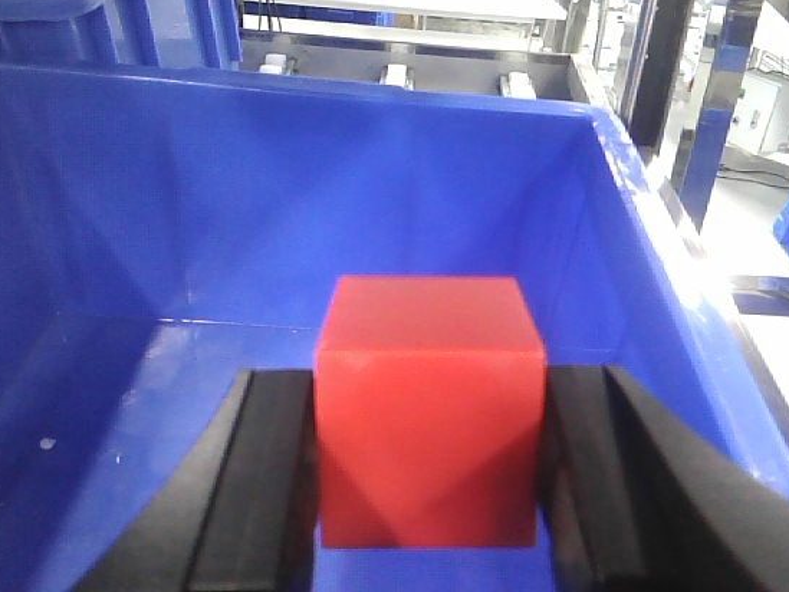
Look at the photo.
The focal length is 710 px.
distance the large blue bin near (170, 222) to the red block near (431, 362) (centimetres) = 35.8
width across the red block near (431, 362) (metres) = 0.033
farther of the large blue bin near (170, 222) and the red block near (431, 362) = large blue bin
